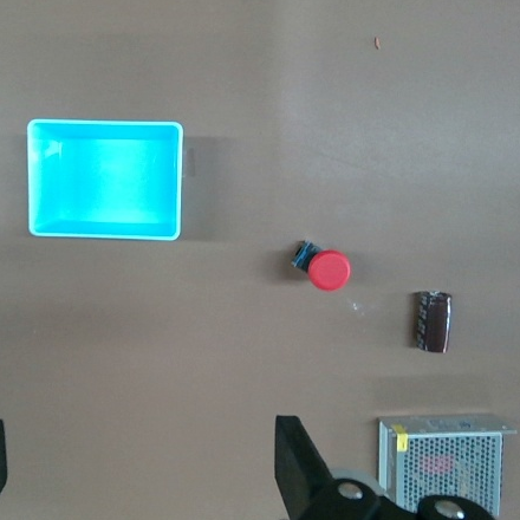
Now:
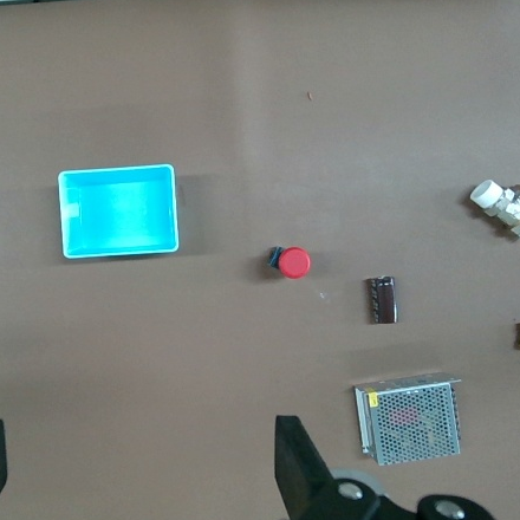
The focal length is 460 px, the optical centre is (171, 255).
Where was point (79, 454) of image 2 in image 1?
[41, 461]
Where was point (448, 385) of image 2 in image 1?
[499, 436]
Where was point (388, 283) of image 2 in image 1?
[443, 302]
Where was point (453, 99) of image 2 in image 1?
out of view
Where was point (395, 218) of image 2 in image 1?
[465, 218]
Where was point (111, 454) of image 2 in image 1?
[79, 465]
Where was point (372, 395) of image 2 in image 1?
[402, 437]
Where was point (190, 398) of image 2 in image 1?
[178, 412]
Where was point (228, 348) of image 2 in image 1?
[230, 358]
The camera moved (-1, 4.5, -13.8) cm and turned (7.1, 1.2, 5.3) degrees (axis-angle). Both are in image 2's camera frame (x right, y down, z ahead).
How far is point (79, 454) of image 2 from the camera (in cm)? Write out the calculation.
Match in image 1: (41, 461)
Lens distortion: small
Without the rotation = (41, 461) rotated by (-7.1, -1.2, -5.3) degrees = (45, 548)
Parallax in y = 548 - 454 = 94 px
Pixels from centre = 548 - 255 = 293 px
Depth = (focal length · move down - pixels from centre · move ahead) / parallax = (460 · 4.5 - 293 · (-13.8)) / 94 = (2070 - (-4043.4)) / 94 = 6113.4 / 94 = 65.0 cm
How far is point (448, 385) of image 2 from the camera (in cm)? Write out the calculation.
Match in image 1: (499, 436)
Lens distortion: small
Without the rotation = (499, 436) rotated by (-7.1, -1.2, -5.3) degrees = (520, 469)
Parallax in y = 469 - 385 = 84 px
Pixels from centre = 469 - 255 = 214 px
Depth = (focal length · move down - pixels from centre · move ahead) / parallax = (460 · 4.5 - 214 · (-13.8)) / 84 = (2070 - (-2953.2)) / 84 = 5023.2 / 84 = 59.8 cm
